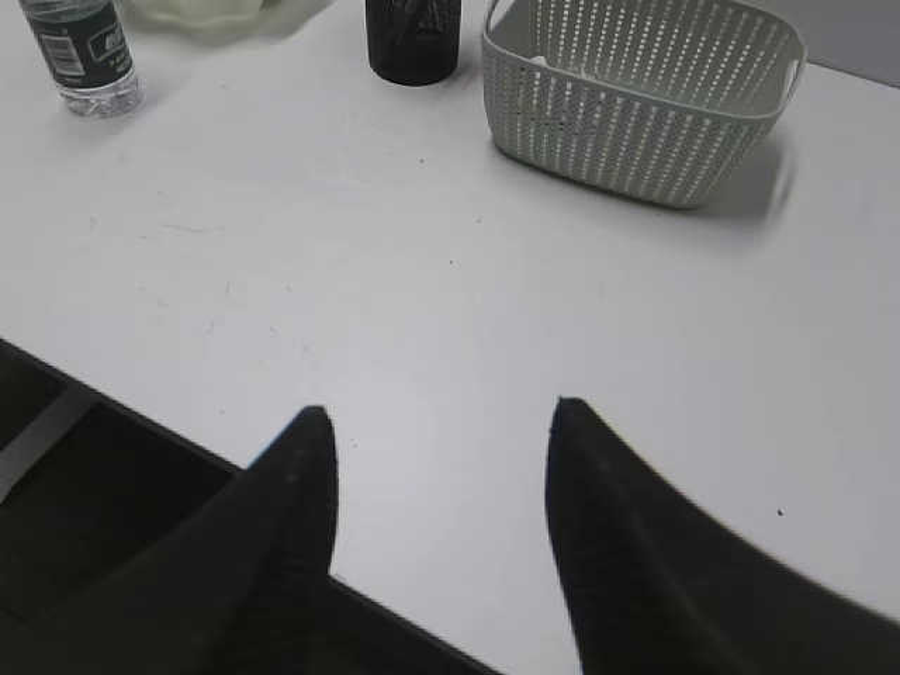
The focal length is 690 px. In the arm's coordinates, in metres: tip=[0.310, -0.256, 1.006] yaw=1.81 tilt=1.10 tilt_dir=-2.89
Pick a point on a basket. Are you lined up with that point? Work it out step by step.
Basket: at (640, 99)
Where the gripper would land if lowered vertically: below the picture
Error right in the picture ≈ 0.122 m
Error up in the picture ≈ 0.308 m
Picture right, in the arm's axes = (cos(yaw), sin(yaw)) = (cos(1.81), sin(1.81)) = (-0.237, 0.972)
Picture up, in the arm's axes = (-sin(yaw), cos(yaw)) = (-0.972, -0.237)
Move = error right × picture right + error up × picture up = 0.122 × (-0.237, 0.972) + 0.308 × (-0.972, -0.237) = (-0.328, 0.046) m
Target = tip + move = (0.310, -0.256) + (-0.328, 0.046) = (-0.018, -0.210) m
Distance to move = √((-0.328)² + 0.046²) = 0.331 m
Lined up (within 0.02 m)? 0.331 ≥ 0.02, so no
